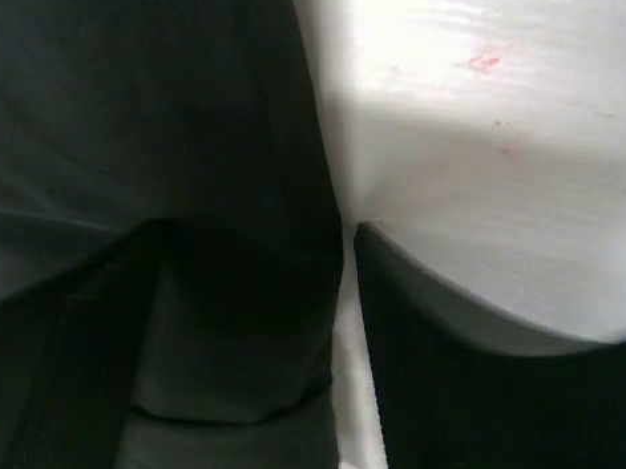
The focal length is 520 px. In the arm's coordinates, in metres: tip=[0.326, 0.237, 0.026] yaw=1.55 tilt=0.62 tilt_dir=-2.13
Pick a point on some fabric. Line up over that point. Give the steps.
Fabric: pixel (76, 75)
Where the gripper would land: (257, 230)
Gap right in the picture ≈ -0.035 m
Gap up in the picture ≈ 0.047 m
Picture right, in the arm's axes = (cos(yaw), sin(yaw)) = (cos(1.55), sin(1.55)) = (0.021, 1.000)
Picture up, in the arm's axes = (-sin(yaw), cos(yaw)) = (-1.000, 0.021)
Move = gap right × picture right + gap up × picture up = -0.035 × (0.021, 1.000) + 0.047 × (-1.000, 0.021) = (-0.048, -0.034) m
New position = tip + move = (0.326, 0.237) + (-0.048, -0.034) = (0.278, 0.203) m
Length of the move = √((-0.048)² + (-0.034)²) = 0.059 m
Lined up to begin with (within 0.02 m)? 0.059 ≥ 0.02, so no
